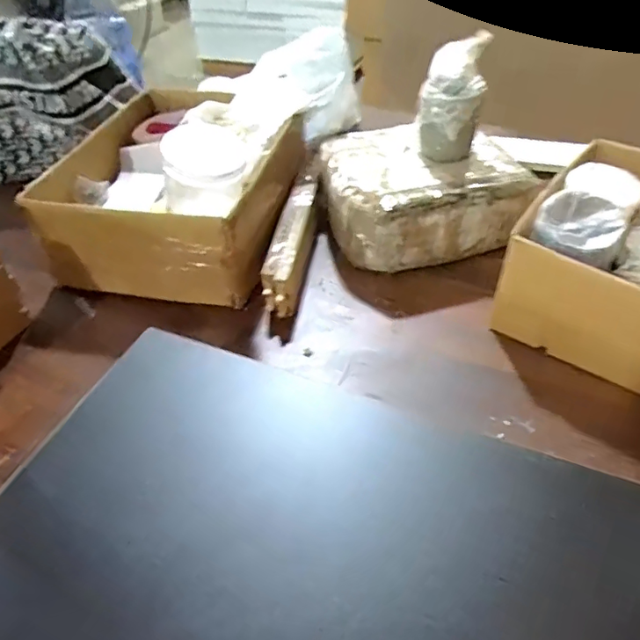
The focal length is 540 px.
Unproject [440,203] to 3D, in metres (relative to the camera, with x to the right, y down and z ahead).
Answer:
(0.136, -0.131, 0.606)

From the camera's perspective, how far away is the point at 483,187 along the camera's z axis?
0.606 meters

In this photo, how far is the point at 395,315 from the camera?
618 millimetres

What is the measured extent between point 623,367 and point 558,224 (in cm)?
14.6

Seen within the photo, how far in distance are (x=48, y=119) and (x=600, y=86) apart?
1247mm

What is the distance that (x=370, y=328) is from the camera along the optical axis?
0.602 metres

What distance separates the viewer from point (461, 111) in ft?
1.960

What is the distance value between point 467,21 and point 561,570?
155.5cm

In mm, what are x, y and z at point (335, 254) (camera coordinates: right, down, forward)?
(20, -84, 692)

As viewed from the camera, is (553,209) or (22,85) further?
(22,85)

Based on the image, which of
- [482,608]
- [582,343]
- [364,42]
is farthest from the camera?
[364,42]

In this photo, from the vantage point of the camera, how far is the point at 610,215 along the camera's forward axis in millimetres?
491

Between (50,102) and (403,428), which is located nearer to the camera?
(403,428)

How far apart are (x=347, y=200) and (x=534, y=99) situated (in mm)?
1001

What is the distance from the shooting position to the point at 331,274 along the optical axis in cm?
66.1

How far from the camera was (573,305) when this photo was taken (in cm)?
50.3

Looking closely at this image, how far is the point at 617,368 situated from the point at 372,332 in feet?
0.796

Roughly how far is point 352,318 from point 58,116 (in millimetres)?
485

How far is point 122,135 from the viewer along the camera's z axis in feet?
2.359

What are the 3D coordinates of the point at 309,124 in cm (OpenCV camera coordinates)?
(-1.5, -28.7, 79.0)

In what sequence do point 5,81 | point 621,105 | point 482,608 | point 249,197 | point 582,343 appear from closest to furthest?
point 482,608 < point 582,343 < point 249,197 < point 5,81 < point 621,105

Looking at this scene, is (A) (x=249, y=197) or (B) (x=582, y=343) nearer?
(B) (x=582, y=343)

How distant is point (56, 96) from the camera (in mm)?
733
